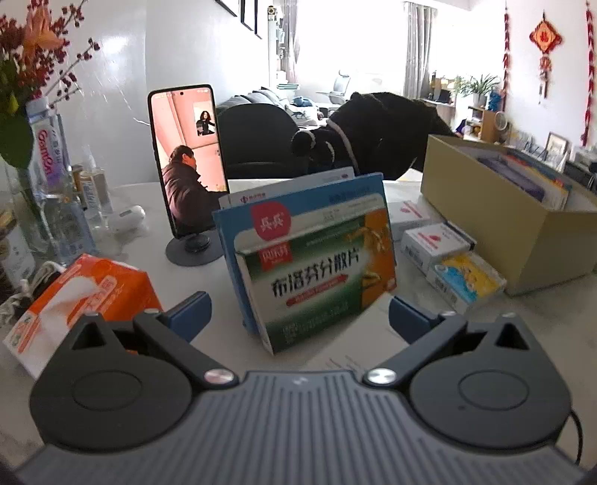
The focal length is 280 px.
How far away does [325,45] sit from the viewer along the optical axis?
387.4 centimetres

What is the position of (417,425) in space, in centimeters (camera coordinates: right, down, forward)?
(2.1, 3.6, 3.9)

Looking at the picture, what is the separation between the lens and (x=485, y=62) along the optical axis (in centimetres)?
258.5

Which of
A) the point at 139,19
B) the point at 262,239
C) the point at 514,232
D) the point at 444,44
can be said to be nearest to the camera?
the point at 262,239

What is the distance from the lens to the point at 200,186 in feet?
0.937

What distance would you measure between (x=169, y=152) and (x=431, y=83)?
526.5 centimetres

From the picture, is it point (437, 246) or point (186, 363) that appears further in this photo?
point (437, 246)

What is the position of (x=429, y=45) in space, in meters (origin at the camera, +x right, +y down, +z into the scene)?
(2.221, -3.220, 3.644)

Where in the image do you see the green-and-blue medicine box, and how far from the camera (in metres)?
(317, 269), 0.217 metres

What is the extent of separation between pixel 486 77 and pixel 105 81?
4005mm

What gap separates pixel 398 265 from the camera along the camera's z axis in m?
0.318

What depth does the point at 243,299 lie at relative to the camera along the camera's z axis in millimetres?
213

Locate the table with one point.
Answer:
(552, 309)

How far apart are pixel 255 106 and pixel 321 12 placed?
398.0 cm

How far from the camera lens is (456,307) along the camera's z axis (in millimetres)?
244

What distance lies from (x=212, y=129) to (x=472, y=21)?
4.465 meters

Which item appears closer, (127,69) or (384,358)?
(384,358)

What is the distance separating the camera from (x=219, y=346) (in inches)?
8.56

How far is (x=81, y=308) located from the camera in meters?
0.148
